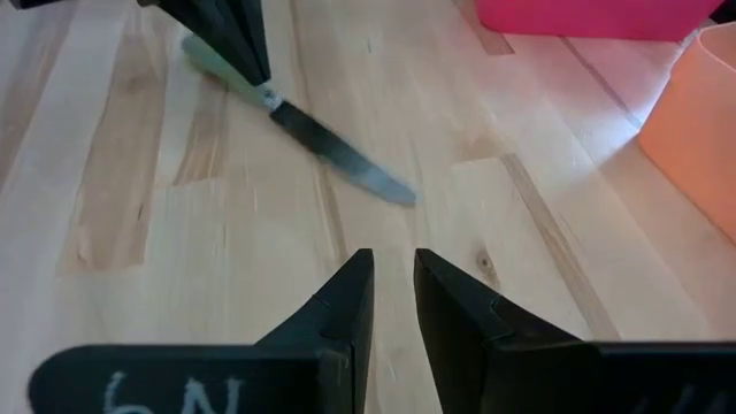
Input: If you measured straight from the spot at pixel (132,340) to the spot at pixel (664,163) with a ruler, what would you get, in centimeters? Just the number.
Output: 30.2
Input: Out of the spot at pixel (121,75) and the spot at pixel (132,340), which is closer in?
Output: spot at pixel (132,340)
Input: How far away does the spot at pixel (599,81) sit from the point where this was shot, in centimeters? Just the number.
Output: 27.1
